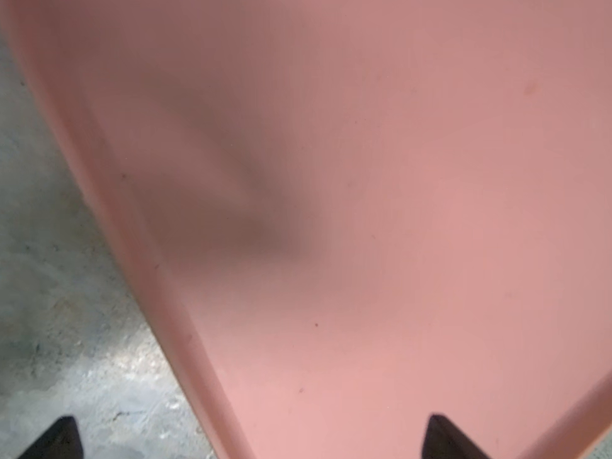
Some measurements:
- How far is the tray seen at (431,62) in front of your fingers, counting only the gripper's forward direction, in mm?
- 76 mm
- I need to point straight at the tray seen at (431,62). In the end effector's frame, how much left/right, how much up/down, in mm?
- 57 mm right, 61 mm up
